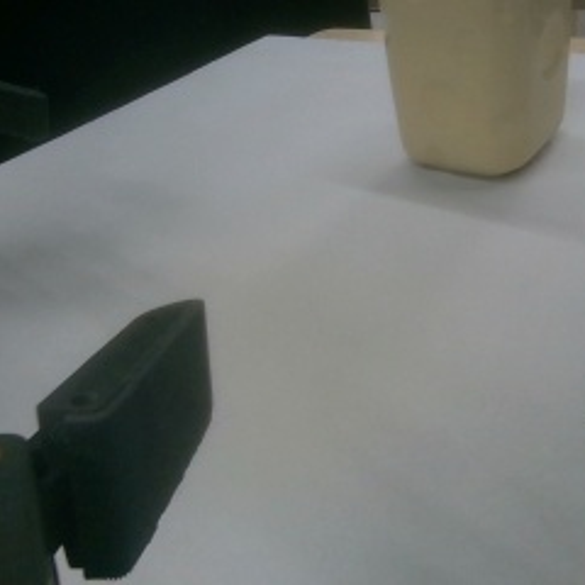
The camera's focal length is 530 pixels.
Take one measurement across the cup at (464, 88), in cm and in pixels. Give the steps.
Real size ≈ 9.7 cm
Endpoints: (393, 88), (564, 88)
Size in the image = 564 − 393 = 171 px
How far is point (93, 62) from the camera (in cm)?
59.4
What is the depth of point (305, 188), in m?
0.345
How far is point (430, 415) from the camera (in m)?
0.197
